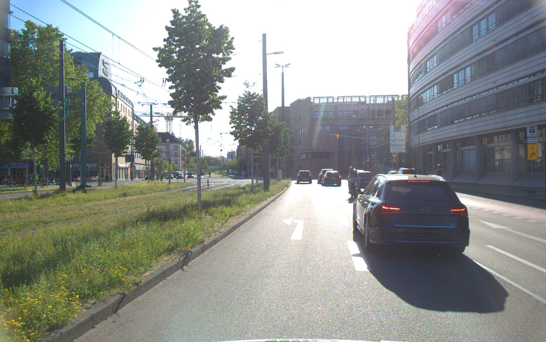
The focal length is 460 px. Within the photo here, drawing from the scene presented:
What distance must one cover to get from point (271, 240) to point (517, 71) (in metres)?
31.2

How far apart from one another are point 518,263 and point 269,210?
10797 millimetres

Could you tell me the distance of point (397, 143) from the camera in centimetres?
6688

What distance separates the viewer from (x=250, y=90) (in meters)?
25.5

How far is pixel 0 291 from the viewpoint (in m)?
5.31

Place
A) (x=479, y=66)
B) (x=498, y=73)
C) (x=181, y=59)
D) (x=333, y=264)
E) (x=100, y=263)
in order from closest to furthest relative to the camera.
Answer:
1. (x=100, y=263)
2. (x=333, y=264)
3. (x=181, y=59)
4. (x=498, y=73)
5. (x=479, y=66)

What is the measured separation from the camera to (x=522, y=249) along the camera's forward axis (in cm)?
928

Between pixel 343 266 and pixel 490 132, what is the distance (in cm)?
3590

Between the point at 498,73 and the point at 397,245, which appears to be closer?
the point at 397,245

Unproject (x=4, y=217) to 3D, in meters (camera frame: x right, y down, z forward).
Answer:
(-10.68, 1.82, 17.99)

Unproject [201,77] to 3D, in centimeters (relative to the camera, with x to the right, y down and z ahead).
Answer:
(-217, -246, 1306)

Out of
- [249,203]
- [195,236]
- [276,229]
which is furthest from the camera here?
[249,203]

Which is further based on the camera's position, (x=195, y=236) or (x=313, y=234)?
(x=313, y=234)

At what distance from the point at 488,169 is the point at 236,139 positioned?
2704 cm

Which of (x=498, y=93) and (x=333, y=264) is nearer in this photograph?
(x=333, y=264)

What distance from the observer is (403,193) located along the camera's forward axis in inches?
309

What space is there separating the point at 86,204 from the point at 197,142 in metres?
13.9

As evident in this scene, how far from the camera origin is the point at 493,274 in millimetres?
6991

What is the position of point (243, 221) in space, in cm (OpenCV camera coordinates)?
(-95, 143, 1290)

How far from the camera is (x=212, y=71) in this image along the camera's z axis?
1427 cm

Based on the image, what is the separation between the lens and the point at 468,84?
42253 millimetres

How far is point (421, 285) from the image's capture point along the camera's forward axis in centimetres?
630

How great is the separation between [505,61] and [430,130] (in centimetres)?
1815
